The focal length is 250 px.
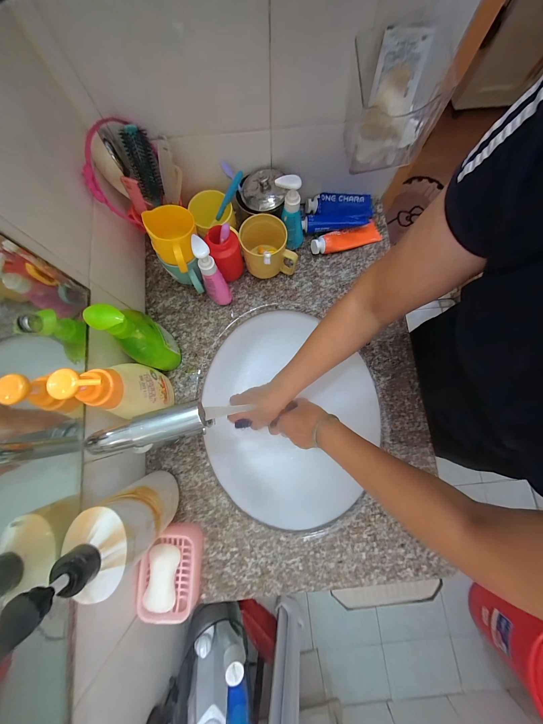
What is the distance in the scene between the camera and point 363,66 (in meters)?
0.334

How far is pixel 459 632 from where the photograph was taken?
1108 millimetres

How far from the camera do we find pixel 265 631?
39.32 inches

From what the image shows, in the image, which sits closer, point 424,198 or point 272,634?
point 272,634

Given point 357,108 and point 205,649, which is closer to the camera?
point 357,108

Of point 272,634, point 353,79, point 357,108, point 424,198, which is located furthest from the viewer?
point 424,198

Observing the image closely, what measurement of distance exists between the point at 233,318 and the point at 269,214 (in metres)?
0.201

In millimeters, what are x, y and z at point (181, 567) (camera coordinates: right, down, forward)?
(-149, 338, 405)

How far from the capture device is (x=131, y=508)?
11.65 inches

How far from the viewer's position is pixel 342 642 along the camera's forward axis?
109.7cm

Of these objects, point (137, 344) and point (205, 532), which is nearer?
point (137, 344)

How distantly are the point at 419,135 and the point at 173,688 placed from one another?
3.281 feet

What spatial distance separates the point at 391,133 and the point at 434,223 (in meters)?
0.228

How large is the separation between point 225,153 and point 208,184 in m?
0.071

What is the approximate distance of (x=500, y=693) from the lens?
1.033 metres

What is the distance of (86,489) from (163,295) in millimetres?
362

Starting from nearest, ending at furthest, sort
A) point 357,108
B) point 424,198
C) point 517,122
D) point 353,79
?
point 517,122 < point 353,79 < point 357,108 < point 424,198

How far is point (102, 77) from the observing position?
0.332 m

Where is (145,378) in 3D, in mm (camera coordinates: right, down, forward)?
(-195, 26, 382)

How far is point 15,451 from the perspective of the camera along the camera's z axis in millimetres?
267

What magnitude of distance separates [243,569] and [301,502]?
15.2cm

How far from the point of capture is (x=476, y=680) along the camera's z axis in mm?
1056

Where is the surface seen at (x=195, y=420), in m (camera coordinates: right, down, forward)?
(-0.071, 0.054, 0.229)
